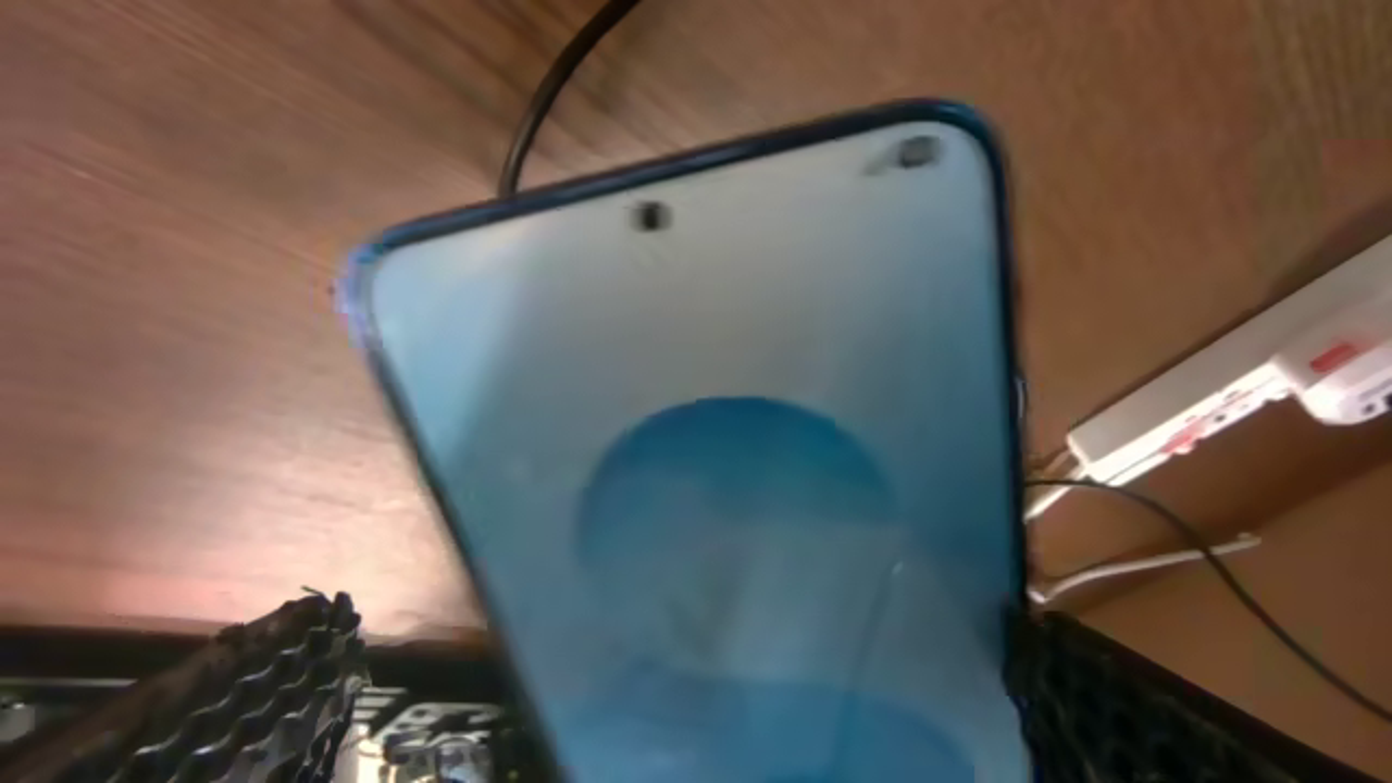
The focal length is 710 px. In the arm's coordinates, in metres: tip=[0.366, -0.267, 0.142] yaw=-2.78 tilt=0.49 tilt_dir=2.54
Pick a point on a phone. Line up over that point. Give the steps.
Phone: pixel (718, 436)
Spot straight below the gripper: (670, 580)
Gap right in the picture ≈ 0.009 m
Gap up in the picture ≈ 0.021 m
Picture right, in the arm's axes = (cos(yaw), sin(yaw)) = (cos(-2.78), sin(-2.78)) = (-0.935, -0.354)
Picture up, in the arm's axes = (-sin(yaw), cos(yaw)) = (0.354, -0.935)
Move = gap right * picture right + gap up * picture up = 0.009 * (-0.935, -0.354) + 0.021 * (0.354, -0.935) = (-0.001, -0.023) m
New position = tip + move = (0.366, -0.267) + (-0.001, -0.023) = (0.365, -0.290) m
Distance to move = sqrt((-0.001)^2 + (-0.023)^2) = 0.023 m
Lined up already (within 0.02 m)? 0.023 >= 0.02, so no
